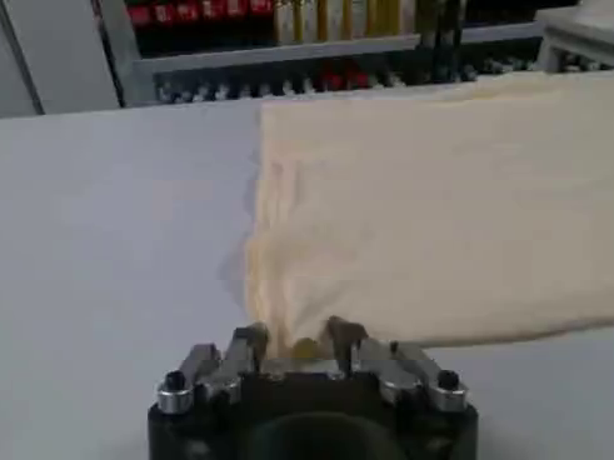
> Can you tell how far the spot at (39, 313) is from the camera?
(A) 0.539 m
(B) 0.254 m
(B) 0.254 m
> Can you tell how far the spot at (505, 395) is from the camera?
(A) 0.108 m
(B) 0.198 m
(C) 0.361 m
(B) 0.198 m
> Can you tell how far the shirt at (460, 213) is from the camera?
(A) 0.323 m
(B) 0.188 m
(A) 0.323 m
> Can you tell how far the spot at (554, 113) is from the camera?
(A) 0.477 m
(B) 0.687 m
(A) 0.477 m
